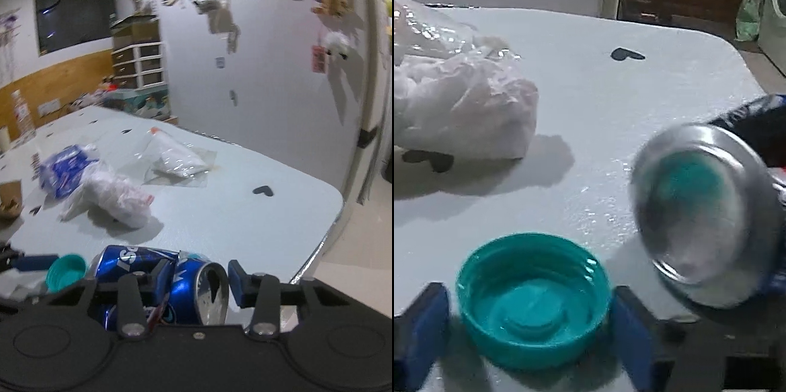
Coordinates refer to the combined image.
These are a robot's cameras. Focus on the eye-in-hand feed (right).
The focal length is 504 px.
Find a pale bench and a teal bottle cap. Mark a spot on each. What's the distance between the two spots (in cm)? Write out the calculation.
Pale bench: pixel (585, 93), depth: about 31.1 cm
Teal bottle cap: pixel (534, 300), depth: about 15.7 cm
Difference in the image plane: about 9.8 cm
Depth difference = 31.1 - 15.7 = 15.4 cm
Distance = sqrt(difference in the image plane^2 + depth difference^2) = sqrt(9.8^2 + 15.4^2) = 18.3 cm
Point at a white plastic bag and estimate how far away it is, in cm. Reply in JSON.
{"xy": [403, 113], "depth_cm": 21.4}
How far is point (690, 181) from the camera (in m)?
0.157
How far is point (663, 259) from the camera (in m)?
0.170
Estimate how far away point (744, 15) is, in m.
2.667
